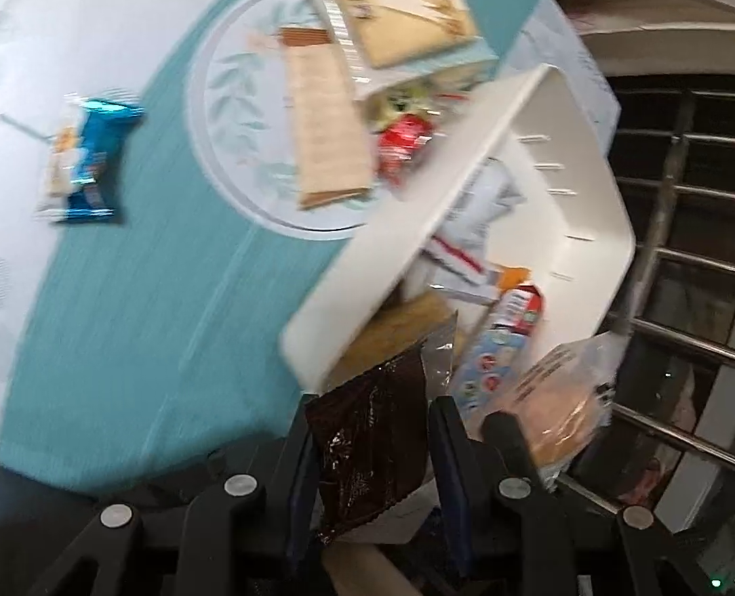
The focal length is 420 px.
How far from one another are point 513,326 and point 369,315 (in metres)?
0.185

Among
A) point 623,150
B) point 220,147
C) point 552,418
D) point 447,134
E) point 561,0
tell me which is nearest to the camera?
point 552,418

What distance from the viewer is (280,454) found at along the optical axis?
9.3 centimetres

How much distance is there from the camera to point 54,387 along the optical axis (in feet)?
0.747

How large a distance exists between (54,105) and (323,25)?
0.198m

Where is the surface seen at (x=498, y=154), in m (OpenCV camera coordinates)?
(0.127, -0.140, 0.376)

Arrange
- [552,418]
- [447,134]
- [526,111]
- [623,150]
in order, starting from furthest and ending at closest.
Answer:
[623,150], [526,111], [447,134], [552,418]

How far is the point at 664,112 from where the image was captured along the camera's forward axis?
0.558 m

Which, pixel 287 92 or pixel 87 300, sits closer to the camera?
pixel 87 300

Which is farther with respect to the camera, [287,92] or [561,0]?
[561,0]

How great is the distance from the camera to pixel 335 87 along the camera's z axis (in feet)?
0.879

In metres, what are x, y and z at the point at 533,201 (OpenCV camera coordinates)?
(0.179, -0.105, 0.418)

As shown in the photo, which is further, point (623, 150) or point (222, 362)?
point (623, 150)

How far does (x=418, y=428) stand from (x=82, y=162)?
225 millimetres

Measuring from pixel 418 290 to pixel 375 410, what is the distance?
243mm

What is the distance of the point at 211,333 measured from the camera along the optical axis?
283 mm

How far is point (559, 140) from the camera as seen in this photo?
0.350m

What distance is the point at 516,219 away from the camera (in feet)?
1.348

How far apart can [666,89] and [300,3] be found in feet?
2.338

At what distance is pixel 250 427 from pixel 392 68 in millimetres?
293

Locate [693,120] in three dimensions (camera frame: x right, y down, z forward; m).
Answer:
(0.566, -0.313, 0.513)

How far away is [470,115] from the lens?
0.300 metres

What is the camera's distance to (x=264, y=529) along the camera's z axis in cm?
7.1
